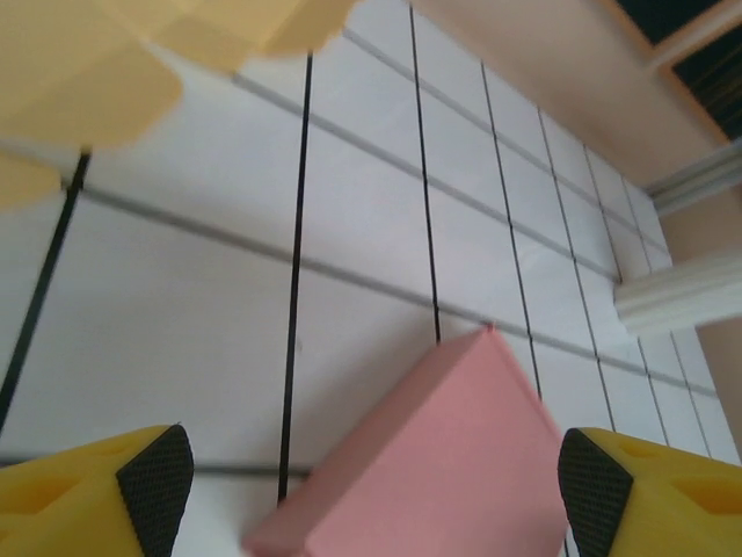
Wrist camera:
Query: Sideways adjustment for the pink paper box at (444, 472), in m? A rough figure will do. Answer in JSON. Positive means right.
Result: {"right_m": 0.03}
